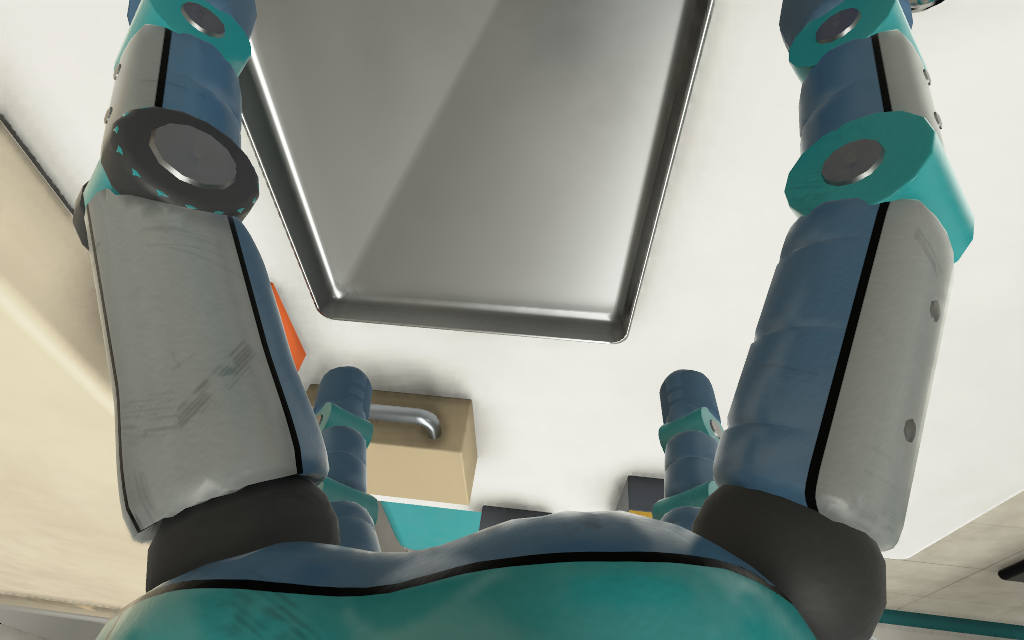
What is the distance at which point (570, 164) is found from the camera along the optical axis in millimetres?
261

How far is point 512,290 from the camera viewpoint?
331 millimetres

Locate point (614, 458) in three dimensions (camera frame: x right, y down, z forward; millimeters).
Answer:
(94, 128, 481)

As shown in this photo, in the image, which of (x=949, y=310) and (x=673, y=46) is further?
(x=949, y=310)

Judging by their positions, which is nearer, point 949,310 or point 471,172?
point 471,172

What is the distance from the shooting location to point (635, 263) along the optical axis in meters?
0.30

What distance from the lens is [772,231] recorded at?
0.28 metres

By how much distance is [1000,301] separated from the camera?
0.30m

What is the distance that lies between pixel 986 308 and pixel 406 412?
1.223ft

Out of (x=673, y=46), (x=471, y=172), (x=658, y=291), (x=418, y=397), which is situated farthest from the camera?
(x=418, y=397)

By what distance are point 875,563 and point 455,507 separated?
0.61 m

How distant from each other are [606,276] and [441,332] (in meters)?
0.13

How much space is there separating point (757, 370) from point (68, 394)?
0.45m

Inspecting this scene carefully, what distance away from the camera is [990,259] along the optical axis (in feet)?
0.91

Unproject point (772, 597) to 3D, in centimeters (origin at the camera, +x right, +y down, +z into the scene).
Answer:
(1.7, 1.8, 3.5)

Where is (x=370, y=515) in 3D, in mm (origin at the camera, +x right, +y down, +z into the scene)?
(-32, 45, 120)

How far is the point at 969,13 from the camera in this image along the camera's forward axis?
0.20 metres

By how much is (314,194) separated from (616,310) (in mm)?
193

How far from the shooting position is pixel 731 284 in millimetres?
311

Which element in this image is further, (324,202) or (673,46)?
(324,202)

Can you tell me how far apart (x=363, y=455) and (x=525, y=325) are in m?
0.21

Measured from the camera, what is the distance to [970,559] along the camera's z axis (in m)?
2.54

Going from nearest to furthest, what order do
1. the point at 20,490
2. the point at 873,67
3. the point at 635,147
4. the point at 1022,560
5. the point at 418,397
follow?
the point at 873,67 → the point at 635,147 → the point at 418,397 → the point at 20,490 → the point at 1022,560
